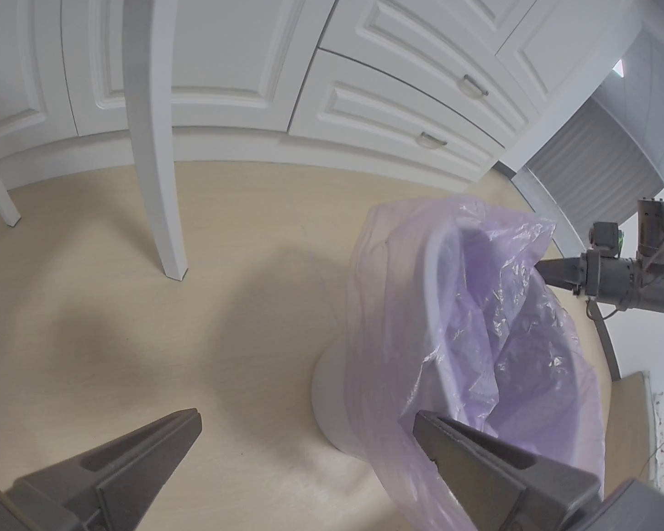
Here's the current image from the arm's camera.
In this image, is the spot at pixel (127, 218) over 5 inches away from the camera?
yes
Which sits further from the lens, the spot at pixel (302, 280) or the spot at pixel (186, 286)?
The spot at pixel (302, 280) lies farther out.
Estimate depth: the spot at pixel (300, 274). Use inches.
About 15 inches.
Which one's further back, the spot at pixel (131, 290) or the spot at pixel (217, 423)?
The spot at pixel (131, 290) is deeper.
